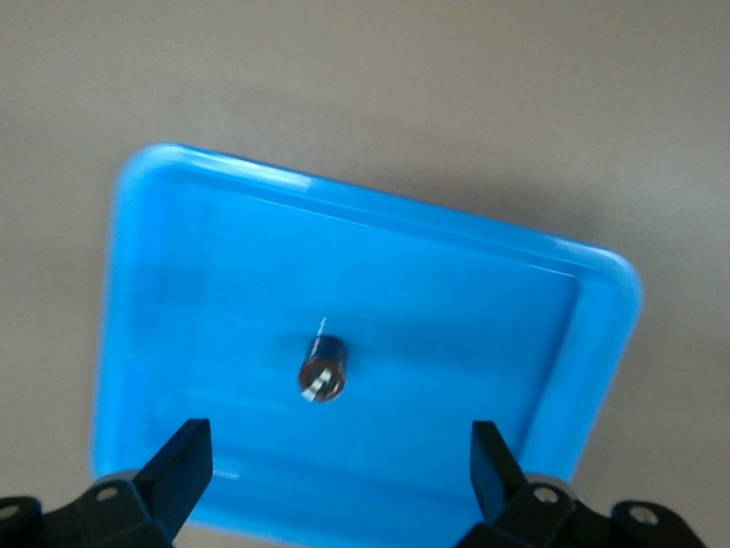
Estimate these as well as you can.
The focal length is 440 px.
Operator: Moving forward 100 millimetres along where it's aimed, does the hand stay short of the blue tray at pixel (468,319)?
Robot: yes
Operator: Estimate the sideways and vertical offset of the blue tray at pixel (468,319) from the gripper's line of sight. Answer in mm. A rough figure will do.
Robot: 80 millimetres to the right and 21 millimetres up in the gripper's frame.
